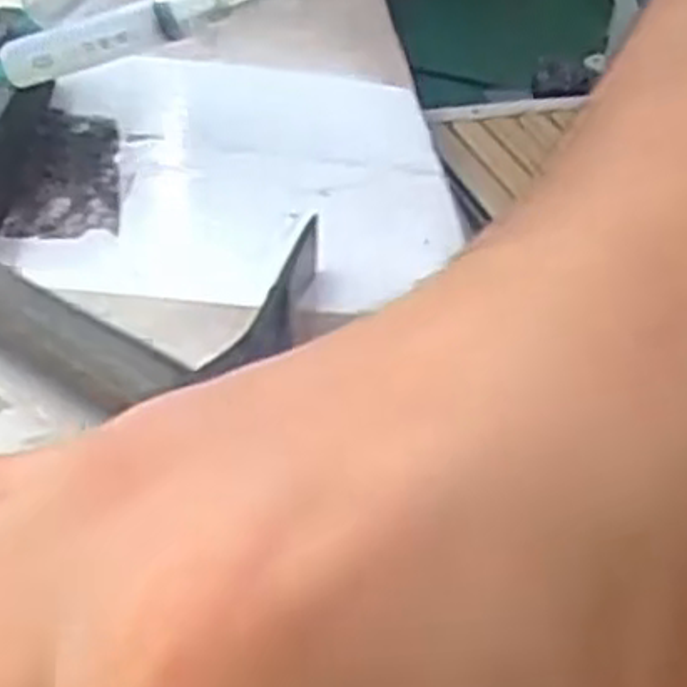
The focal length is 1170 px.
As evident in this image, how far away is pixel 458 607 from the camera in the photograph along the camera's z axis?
0.415 feet

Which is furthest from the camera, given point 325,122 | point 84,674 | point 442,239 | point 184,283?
point 325,122

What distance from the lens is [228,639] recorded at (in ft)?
0.383

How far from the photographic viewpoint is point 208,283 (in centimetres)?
38.2

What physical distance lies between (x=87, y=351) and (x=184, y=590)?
210mm

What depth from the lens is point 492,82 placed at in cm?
212.7

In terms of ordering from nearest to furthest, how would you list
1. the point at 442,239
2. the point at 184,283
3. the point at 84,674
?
the point at 84,674 < the point at 184,283 < the point at 442,239

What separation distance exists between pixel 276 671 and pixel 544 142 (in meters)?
1.009

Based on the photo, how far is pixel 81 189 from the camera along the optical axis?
415mm

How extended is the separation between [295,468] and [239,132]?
0.342 m

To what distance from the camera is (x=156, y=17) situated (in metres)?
0.369

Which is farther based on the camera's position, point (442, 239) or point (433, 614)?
point (442, 239)

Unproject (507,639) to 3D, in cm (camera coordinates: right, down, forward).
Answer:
(1.8, 3.2, 12.9)

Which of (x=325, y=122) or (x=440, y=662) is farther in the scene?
(x=325, y=122)

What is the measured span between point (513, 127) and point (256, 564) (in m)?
0.987

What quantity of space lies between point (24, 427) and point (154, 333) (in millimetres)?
57

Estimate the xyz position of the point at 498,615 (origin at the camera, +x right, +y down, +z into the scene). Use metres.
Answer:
(0.017, 0.029, 0.129)

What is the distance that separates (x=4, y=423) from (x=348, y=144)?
0.204 metres

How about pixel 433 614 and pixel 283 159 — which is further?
pixel 283 159

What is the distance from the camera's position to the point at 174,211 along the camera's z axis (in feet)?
1.363

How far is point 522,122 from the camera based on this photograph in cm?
107.5

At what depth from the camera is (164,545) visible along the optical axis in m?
0.127

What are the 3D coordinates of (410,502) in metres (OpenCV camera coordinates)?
(0.007, 0.017, 0.129)
